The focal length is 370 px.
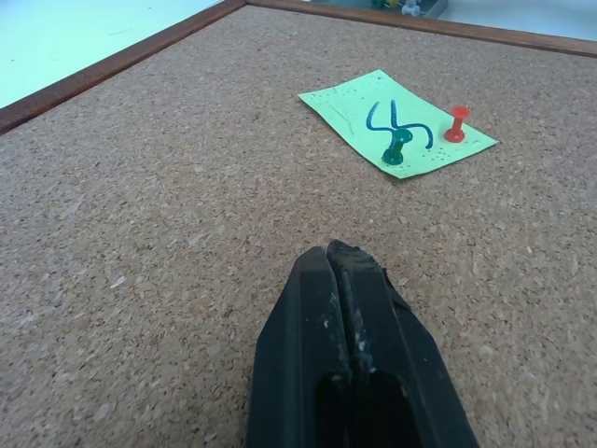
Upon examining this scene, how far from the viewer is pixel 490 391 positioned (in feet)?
0.274

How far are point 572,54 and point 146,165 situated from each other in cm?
22.8

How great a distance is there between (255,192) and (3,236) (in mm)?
84

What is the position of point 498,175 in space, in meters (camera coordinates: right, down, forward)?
(0.074, -0.019, 0.135)

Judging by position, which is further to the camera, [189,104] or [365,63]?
[365,63]

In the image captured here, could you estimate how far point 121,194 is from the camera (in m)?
0.132

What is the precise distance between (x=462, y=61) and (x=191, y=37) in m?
0.165

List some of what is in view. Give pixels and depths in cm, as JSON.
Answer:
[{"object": "red pushpin", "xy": [455, 122], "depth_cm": 14.6}, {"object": "green pushpin", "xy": [397, 148], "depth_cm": 14.4}]

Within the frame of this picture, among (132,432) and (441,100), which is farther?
(441,100)

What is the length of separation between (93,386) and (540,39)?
267 millimetres

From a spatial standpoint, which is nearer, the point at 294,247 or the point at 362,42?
the point at 294,247

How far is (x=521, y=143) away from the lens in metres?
0.148

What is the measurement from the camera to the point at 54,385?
8.7 cm

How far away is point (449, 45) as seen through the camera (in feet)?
0.701

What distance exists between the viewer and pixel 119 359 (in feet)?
0.298

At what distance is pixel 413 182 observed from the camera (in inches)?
5.23

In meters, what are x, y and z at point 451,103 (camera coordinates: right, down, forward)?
(0.072, -0.058, 0.170)

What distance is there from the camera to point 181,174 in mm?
139
